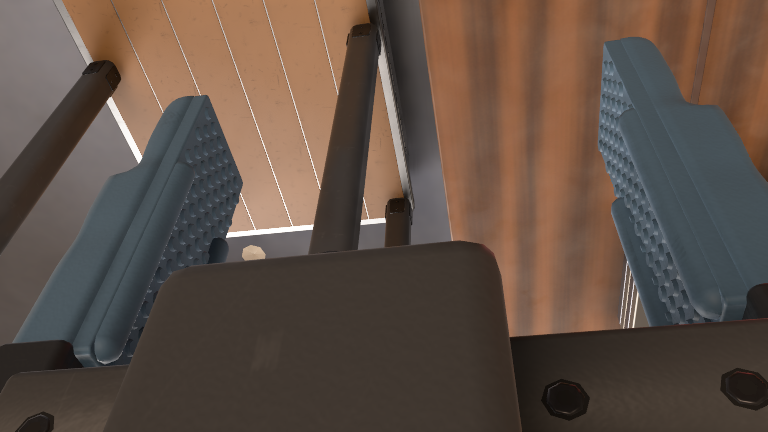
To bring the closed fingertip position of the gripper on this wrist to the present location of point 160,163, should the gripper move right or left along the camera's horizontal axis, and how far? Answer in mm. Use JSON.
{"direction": "left", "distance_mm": 52}

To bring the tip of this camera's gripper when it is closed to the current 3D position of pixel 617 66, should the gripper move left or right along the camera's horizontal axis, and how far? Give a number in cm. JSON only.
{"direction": "right", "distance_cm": 4.3}

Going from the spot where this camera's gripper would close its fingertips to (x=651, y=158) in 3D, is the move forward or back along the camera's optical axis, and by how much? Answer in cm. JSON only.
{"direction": "back", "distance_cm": 4.7}

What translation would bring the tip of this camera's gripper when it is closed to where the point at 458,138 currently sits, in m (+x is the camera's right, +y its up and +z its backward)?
(0.056, 0.040, -0.376)

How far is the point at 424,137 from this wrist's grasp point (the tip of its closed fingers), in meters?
1.33

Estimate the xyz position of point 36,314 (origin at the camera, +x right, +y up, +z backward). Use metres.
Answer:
(-0.057, -0.016, -0.105)

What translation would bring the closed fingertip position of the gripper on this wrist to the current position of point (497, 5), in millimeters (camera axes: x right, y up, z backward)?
(75, 125, -299)

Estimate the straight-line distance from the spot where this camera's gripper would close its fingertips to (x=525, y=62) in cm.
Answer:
35.4

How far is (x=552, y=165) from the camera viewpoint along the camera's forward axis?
1.791 ft

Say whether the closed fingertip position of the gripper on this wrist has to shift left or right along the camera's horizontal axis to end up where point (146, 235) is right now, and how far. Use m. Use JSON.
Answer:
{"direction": "left", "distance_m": 0.049}

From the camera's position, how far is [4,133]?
5.006 ft

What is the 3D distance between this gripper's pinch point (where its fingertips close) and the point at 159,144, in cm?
5.7

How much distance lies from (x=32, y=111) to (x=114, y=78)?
1.306 feet

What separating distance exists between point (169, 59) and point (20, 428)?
4.063 ft

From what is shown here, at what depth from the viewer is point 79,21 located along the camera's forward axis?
46.17 inches

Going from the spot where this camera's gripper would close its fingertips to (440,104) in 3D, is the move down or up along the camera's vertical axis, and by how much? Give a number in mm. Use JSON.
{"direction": "up", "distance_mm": 65}

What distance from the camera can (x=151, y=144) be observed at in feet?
0.46

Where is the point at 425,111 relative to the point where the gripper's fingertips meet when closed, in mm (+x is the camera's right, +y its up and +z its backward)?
(87, 209, -1274)

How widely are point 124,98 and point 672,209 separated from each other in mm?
1325

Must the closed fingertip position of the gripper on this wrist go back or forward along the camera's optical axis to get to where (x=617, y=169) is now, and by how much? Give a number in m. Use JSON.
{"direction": "back", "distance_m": 0.018}
